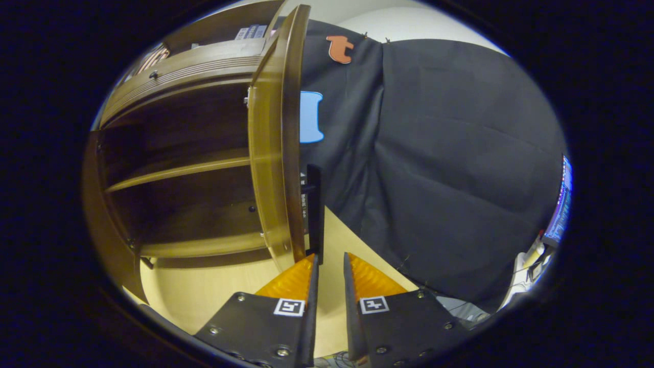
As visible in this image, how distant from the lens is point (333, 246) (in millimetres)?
563

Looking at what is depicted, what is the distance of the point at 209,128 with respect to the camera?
421 mm

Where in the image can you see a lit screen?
(560,204)

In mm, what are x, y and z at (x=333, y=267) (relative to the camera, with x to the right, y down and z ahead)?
(20, 284, 464)

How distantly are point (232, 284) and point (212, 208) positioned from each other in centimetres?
41.7

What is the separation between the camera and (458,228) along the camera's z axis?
550 millimetres

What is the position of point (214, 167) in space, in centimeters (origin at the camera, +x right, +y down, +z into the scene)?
(-23.3, -4.7, 28.0)

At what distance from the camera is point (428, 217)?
68.5cm

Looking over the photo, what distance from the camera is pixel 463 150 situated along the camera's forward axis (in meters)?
0.495

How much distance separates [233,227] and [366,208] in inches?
33.52

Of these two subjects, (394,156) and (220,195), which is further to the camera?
(394,156)

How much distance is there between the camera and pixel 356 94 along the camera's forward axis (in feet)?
2.523

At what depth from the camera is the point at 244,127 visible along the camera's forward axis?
49.0 cm

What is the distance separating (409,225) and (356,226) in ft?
1.465

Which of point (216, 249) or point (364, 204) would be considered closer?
point (216, 249)

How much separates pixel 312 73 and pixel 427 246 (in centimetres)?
119.6

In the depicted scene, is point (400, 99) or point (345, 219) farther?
point (345, 219)

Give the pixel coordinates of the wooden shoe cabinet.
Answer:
(178, 170)

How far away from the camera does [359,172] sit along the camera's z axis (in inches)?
38.16
